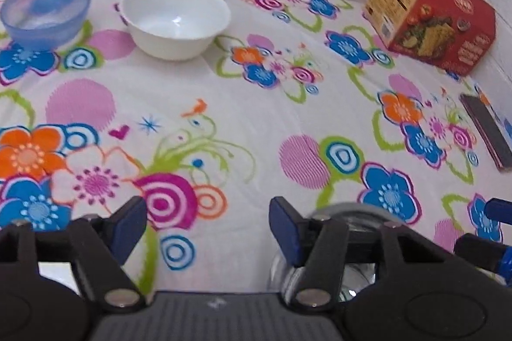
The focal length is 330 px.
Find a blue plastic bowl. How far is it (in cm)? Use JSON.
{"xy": [43, 15], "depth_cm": 32.5}
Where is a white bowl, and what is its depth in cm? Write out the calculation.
Location: (174, 18)
Opposite edges: (125, 19), (230, 19)
Apparent size = 230 - 125 = 105 px
Actual size ≈ 11.0 cm
Distance from the camera = focal length × actual size / apparent size = 330 × 11.0 / 105 = 34.6 cm
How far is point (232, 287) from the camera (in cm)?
20.7
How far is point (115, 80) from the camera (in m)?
0.30
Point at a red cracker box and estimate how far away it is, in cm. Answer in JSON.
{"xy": [423, 9], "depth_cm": 40.9}
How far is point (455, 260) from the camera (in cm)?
6.1
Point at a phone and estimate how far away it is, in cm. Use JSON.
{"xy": [477, 110], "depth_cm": 43.6}
